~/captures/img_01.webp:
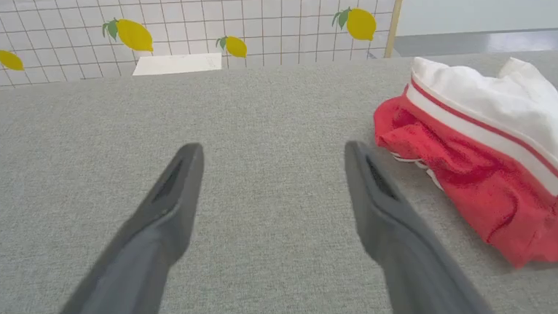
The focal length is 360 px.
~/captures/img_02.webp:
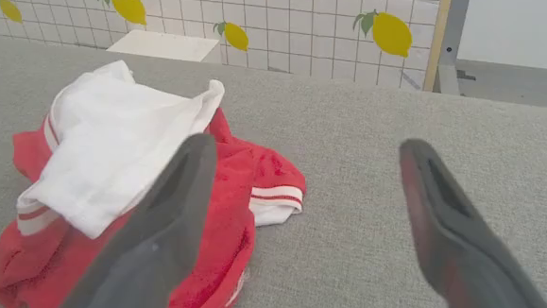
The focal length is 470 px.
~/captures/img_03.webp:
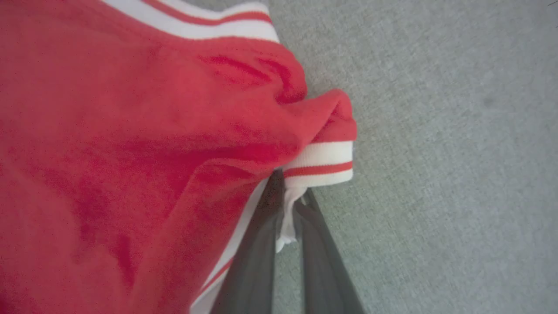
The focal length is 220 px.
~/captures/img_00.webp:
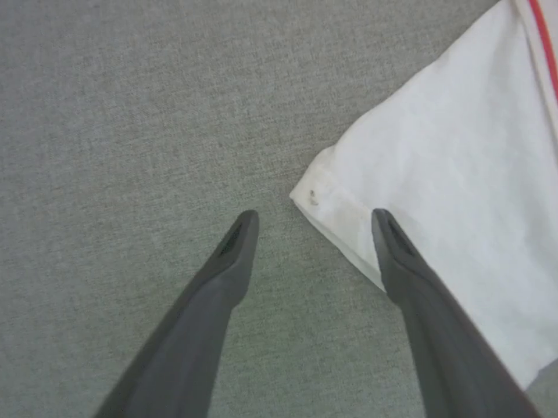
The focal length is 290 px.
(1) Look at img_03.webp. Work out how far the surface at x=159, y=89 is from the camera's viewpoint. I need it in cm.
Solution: 8.5 centimeters
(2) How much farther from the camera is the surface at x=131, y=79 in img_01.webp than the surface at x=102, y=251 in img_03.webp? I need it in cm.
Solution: 33.9 centimeters
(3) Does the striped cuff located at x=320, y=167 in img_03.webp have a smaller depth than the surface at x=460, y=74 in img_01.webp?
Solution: yes
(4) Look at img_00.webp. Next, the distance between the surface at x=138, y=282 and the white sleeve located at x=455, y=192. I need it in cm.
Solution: 14.4 centimeters
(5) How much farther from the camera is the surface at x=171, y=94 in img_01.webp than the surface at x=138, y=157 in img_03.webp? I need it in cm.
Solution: 30.4 centimeters
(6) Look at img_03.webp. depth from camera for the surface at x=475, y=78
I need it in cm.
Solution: 10.5 centimeters
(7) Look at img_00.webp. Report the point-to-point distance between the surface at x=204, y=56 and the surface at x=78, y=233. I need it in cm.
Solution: 10.0 centimeters
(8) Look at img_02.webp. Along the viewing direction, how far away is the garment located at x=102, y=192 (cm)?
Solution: 23.5 centimeters
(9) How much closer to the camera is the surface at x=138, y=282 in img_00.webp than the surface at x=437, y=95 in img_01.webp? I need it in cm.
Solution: 12.0 centimeters
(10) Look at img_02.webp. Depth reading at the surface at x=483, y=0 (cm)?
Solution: 99.9 centimeters
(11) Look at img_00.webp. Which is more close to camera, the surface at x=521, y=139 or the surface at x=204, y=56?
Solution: the surface at x=521, y=139
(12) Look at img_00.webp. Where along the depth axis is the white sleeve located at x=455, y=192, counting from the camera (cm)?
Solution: 10.9 centimeters
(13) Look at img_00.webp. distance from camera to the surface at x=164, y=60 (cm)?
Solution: 12.9 centimeters
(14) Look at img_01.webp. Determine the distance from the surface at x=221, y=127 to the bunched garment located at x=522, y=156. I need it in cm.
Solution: 23.5 centimeters
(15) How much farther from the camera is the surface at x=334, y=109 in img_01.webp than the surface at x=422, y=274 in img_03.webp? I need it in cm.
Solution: 25.3 centimeters
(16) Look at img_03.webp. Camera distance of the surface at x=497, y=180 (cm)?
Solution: 11.2 centimeters
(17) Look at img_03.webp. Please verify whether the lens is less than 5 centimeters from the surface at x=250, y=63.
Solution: no
